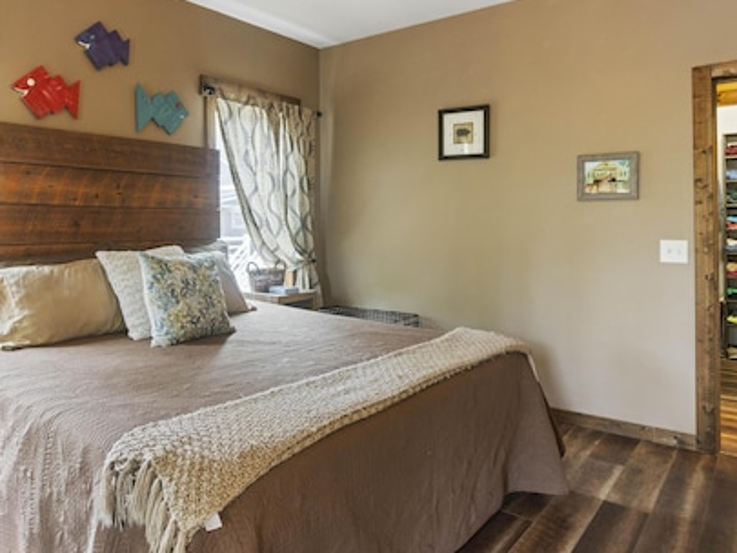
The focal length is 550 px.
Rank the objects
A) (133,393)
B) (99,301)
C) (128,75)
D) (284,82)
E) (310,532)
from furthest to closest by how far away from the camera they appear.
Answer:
(284,82) → (128,75) → (99,301) → (133,393) → (310,532)

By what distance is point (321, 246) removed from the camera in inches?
189

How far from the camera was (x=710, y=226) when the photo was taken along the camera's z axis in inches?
132

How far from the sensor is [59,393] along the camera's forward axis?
1.71 meters

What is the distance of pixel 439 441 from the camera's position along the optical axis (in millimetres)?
2017

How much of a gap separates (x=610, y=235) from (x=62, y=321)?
3.14 m

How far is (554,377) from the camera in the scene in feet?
12.8

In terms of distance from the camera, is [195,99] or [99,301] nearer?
[99,301]

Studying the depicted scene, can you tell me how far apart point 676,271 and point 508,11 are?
1.96 m

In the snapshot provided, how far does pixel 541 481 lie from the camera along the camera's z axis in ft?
8.71

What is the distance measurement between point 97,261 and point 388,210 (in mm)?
2371

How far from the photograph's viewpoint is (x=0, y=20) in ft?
8.09

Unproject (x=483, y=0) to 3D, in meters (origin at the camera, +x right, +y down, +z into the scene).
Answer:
(0.76, -1.87, 3.75)

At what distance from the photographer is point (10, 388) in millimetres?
1795

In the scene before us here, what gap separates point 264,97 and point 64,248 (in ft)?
6.22

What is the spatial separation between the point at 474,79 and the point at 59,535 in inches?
143

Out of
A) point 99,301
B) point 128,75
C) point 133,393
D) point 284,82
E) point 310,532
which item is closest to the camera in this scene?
point 310,532

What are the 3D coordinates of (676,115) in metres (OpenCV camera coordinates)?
(1.73, -0.93, 3.39)

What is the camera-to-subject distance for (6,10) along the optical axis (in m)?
2.48

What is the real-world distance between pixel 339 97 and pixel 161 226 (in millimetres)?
2054

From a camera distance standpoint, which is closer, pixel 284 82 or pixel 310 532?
pixel 310 532

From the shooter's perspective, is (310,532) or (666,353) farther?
(666,353)

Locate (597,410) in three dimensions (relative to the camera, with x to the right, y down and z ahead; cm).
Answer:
(139, 82, 378)
